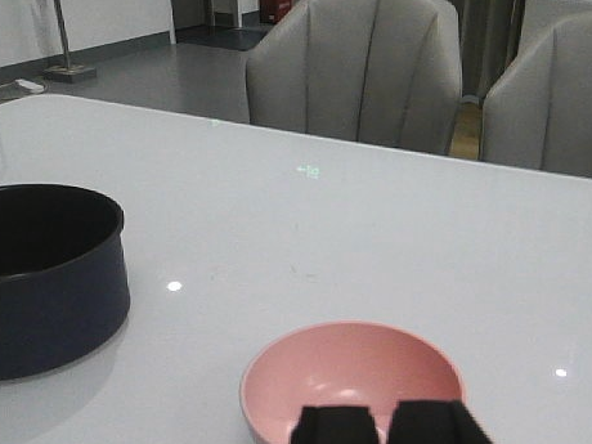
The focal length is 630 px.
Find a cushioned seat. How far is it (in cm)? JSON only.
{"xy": [359, 64], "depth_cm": 140.2}
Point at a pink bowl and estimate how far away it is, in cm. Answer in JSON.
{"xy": [341, 363], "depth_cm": 43.7}
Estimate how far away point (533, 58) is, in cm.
121.2
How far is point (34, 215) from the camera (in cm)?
55.5
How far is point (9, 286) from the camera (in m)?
0.415
